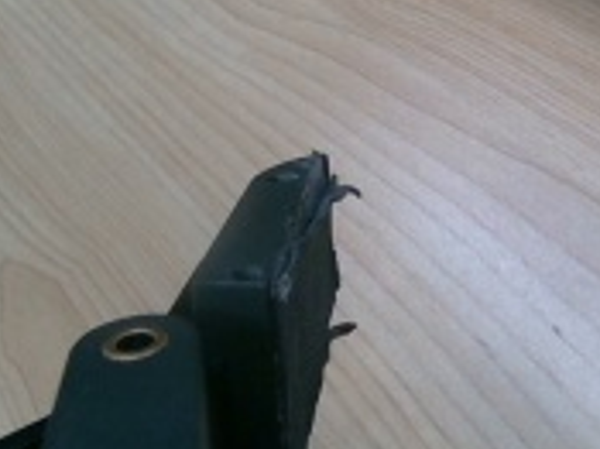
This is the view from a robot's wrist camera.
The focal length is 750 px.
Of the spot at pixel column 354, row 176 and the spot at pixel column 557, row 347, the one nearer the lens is the spot at pixel column 557, row 347.
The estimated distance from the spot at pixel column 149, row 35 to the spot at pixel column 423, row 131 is 120 mm.
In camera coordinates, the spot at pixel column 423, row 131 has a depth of 211 mm.
